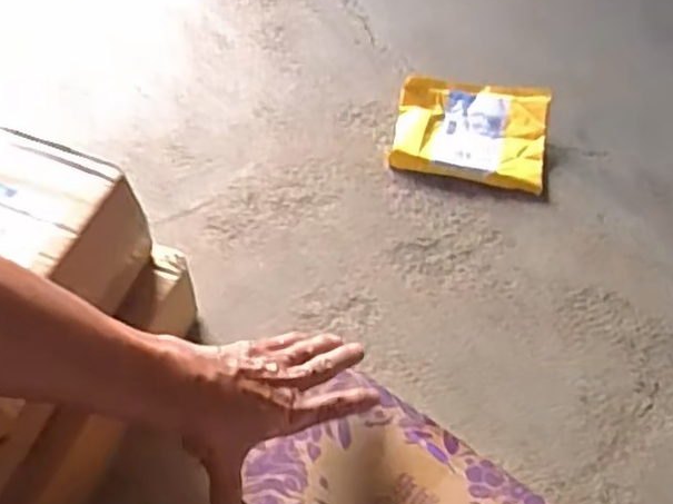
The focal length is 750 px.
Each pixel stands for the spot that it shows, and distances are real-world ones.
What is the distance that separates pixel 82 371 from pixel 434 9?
0.792 m

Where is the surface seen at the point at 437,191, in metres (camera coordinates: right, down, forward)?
(0.113, -0.067, 0.833)

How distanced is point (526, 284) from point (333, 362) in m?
0.269

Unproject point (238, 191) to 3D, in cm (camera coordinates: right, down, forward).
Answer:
(-10.8, -6.6, 82.7)

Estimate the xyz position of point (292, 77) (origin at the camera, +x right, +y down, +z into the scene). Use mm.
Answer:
(-56, -219, 939)

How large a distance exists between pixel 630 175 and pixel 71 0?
30.46 inches

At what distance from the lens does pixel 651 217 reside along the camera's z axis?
82.5 centimetres

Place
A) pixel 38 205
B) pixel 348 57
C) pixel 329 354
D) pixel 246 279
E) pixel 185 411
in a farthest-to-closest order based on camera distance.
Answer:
pixel 348 57 → pixel 246 279 → pixel 329 354 → pixel 38 205 → pixel 185 411

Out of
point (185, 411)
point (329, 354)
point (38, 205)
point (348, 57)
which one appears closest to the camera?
point (185, 411)

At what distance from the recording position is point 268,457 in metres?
0.601

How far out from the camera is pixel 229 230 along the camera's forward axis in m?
0.799

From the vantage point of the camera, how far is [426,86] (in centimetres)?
90.5

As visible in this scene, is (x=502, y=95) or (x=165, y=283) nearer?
(x=165, y=283)

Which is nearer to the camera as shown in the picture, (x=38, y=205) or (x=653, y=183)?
(x=38, y=205)

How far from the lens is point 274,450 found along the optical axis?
1.976ft

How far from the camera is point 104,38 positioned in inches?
39.09

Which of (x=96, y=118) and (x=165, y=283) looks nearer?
(x=165, y=283)

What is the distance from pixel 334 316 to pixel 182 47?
0.445 m

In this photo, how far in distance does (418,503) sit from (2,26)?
2.738 feet

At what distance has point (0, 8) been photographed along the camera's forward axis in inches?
40.40

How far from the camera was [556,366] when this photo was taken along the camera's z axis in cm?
70.9

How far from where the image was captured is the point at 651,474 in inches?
25.58

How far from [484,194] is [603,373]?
0.235 metres
